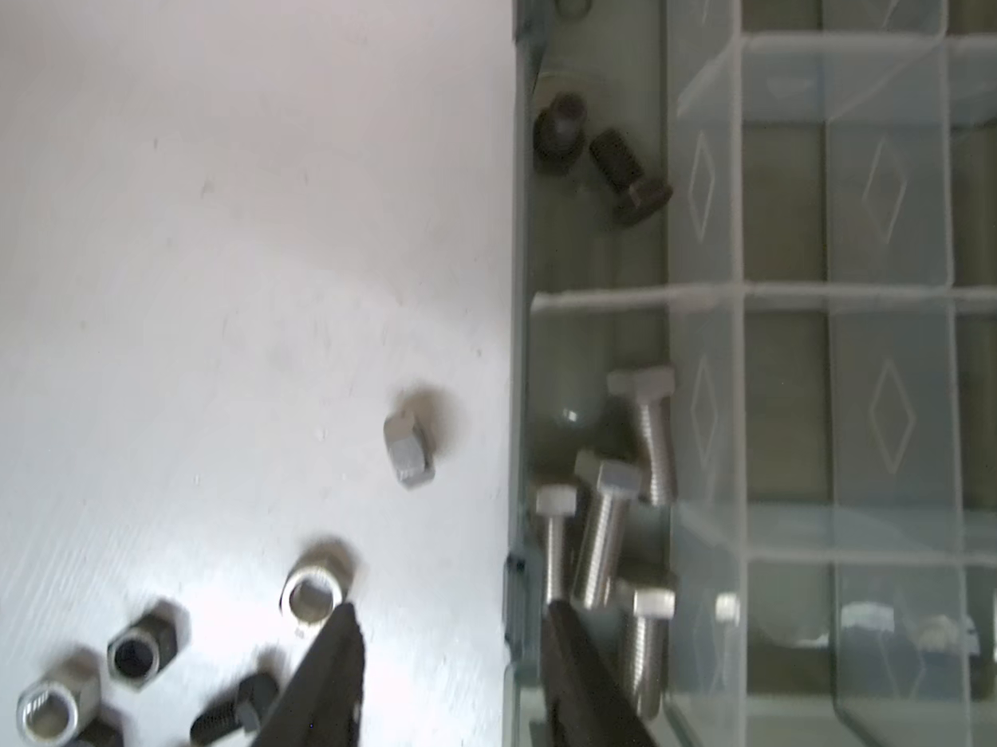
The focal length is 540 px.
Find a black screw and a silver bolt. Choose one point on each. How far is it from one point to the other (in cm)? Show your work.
Black screw: at (245, 709), depth ≈ 19.6 cm
Silver bolt: at (612, 477), depth ≈ 18.2 cm
Offset across the image ≈ 15.5 cm
Depth offset = 19.6 − 18.2 = 1.4 cm
Total distance = √(offset across the image² + depth offset²) = √(15.5² + 1.4²) = 15.6 cm
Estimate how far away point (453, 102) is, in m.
0.23
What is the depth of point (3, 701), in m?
0.21
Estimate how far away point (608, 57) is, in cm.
22.3
